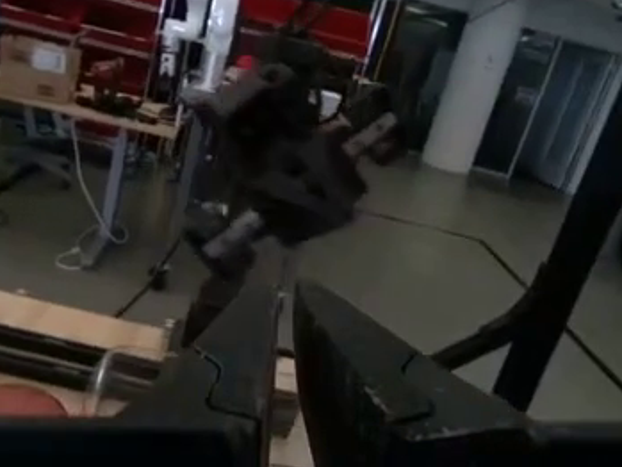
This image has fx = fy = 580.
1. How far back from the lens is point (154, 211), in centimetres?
Depth: 376.5 cm.
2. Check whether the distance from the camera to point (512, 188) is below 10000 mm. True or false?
true
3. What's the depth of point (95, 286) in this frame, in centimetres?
Estimated at 267.2 cm.
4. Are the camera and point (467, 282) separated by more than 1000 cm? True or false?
false
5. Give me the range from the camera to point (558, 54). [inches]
It's about 218.8 in away.
